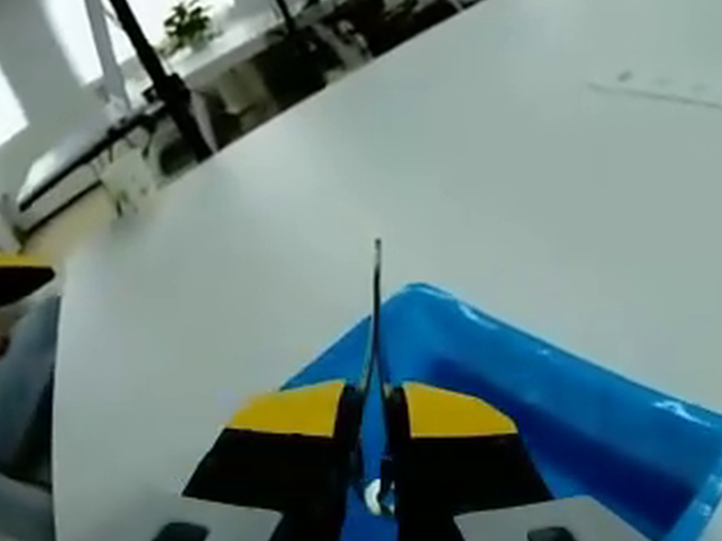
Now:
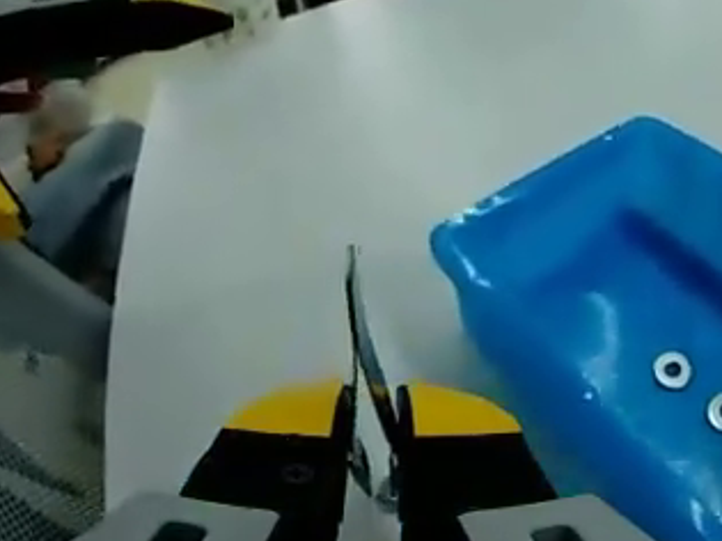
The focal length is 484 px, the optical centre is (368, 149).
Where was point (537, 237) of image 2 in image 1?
hidden
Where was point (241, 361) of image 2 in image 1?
hidden
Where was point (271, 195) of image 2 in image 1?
[155, 387]
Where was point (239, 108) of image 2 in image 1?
[130, 296]
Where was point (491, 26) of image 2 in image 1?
[342, 161]
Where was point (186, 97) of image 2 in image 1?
[89, 286]
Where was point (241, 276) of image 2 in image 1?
[139, 465]
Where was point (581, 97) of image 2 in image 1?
[415, 232]
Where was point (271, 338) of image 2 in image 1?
hidden
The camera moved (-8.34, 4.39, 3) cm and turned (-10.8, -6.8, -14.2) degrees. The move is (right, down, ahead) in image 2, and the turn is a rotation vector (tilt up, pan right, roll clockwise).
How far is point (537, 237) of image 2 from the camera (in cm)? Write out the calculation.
In image 1: hidden, so can't triangulate
Depth: about 18.6 cm
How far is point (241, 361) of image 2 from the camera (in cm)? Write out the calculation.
In image 1: hidden, so can't triangulate
Depth: about 19.9 cm
